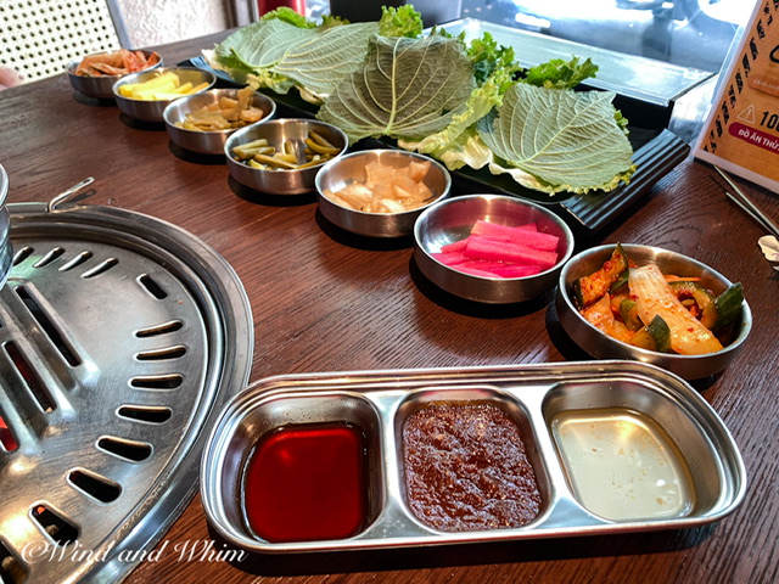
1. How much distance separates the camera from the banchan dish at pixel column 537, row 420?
30.1 centimetres
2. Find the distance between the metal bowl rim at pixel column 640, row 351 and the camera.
31.5 centimetres
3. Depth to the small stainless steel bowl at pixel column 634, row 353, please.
31.6 centimetres
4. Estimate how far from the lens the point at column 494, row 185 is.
43.1 centimetres
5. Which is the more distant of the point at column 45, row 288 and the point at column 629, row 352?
the point at column 45, row 288
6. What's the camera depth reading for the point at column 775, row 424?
31.4 centimetres
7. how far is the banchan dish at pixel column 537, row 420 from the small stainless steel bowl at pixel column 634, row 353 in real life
5.8 centimetres
